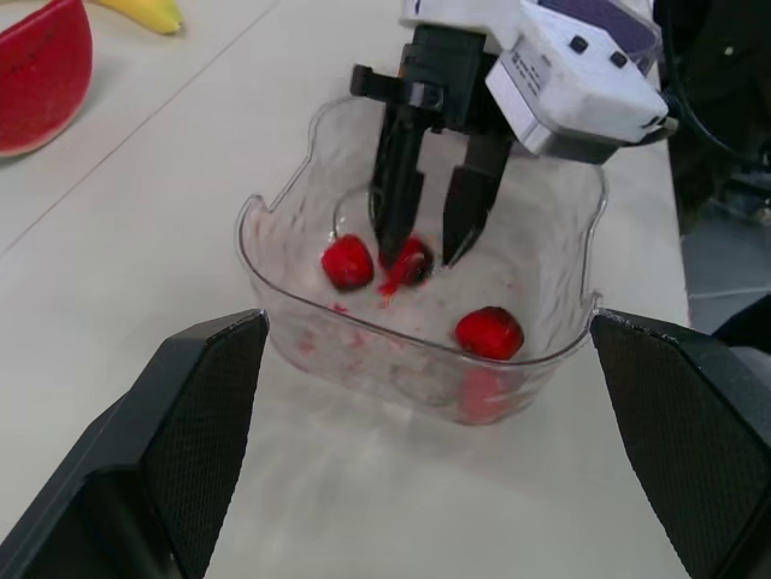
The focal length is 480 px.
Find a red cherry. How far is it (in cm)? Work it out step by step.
Pixel: (346, 262)
Edge pixels: (336, 240), (359, 287)
Span in pixels = sqrt((359 - 336)^2 + (287 - 240)^2) = 52 px
Real span: about 3.1 cm
Distance = focal length * real span / span in pixels = 480 * 3.1 / 52 = 28.6 cm
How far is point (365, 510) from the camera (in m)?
0.20
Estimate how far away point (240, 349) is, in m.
0.08
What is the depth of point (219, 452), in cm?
7.4
